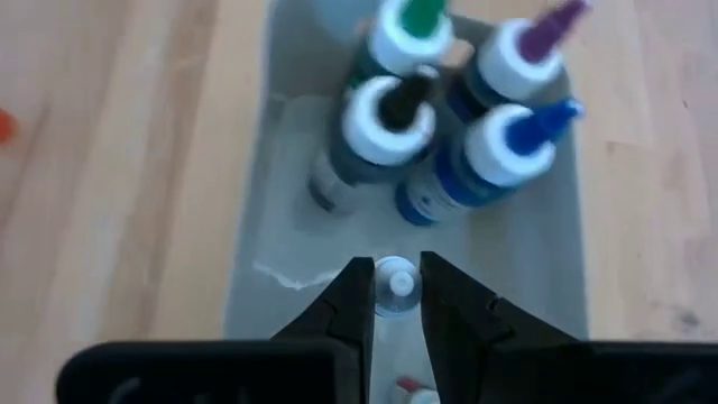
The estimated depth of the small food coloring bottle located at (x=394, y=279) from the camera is 9.4 centimetres.
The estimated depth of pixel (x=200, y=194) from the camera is 19.4 centimetres.
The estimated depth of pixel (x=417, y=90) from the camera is 11.8 centimetres.
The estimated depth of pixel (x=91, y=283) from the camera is 17.3 centimetres.
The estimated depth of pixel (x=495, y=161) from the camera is 12.7 centimetres.
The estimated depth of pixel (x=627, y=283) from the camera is 24.6 centimetres.
